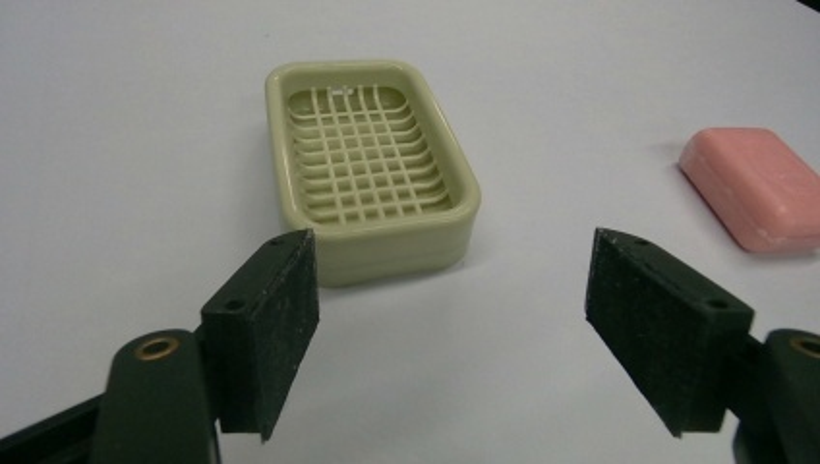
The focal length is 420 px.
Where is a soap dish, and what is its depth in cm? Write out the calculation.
Position in the image: (378, 182)
Edge pixels: (276, 181), (462, 152)
Apparent size = √((462 - 276)² + (181 - 152)²) = 188 px
True size ≈ 8.4 cm
Depth = focal length · true size / apparent size = 420 · 8.4 / 188 = 18.8 cm
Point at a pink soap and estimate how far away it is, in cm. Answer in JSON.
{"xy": [755, 182], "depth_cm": 22.0}
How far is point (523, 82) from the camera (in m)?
0.302
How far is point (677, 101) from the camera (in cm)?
31.2
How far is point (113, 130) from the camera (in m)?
0.221
